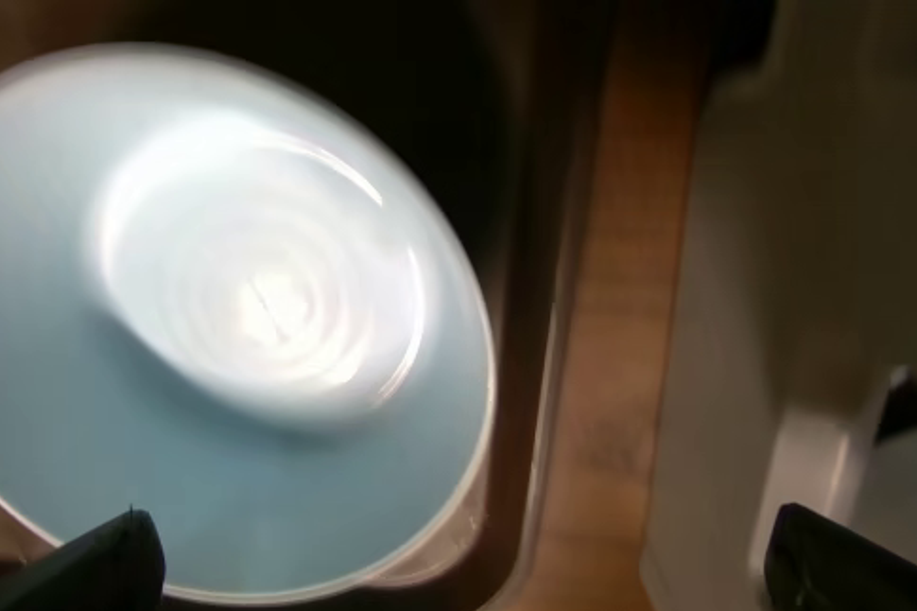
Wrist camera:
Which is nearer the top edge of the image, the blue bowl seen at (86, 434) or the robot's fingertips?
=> the blue bowl seen at (86, 434)
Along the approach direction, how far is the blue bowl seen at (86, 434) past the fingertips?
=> 5.6 centimeters
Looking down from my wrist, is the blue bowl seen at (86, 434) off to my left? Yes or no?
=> yes
